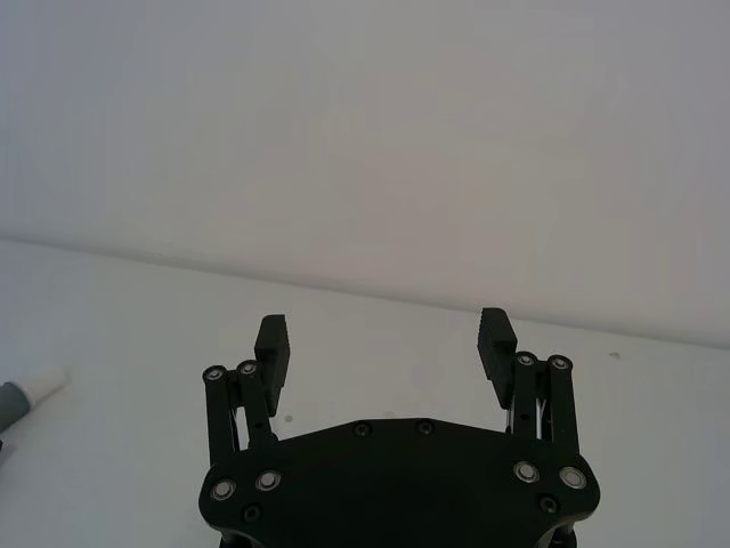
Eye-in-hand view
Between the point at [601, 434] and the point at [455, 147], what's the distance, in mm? roughly 278 mm
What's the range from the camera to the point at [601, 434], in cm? Approximately 34.4 cm.
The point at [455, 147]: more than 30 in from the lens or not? No
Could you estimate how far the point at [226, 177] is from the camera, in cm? Its depth is about 51.4 cm.
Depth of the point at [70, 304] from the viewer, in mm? Roughly 462 mm from the viewpoint.
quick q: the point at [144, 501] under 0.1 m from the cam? No
